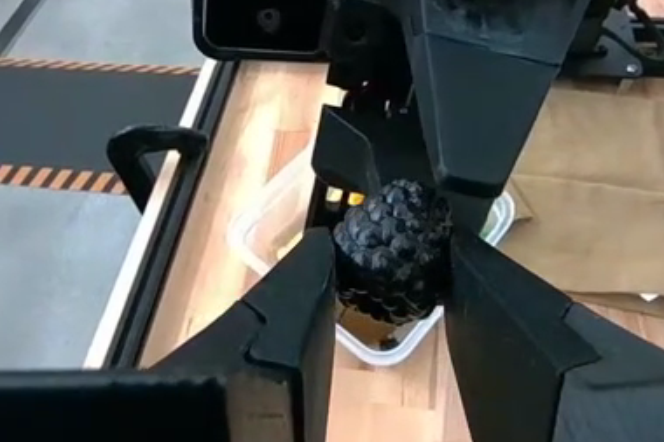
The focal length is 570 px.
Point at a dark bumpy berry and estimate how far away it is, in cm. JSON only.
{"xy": [395, 231], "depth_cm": 10.3}
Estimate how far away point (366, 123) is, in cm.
18.1
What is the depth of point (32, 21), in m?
2.166
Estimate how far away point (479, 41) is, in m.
0.129
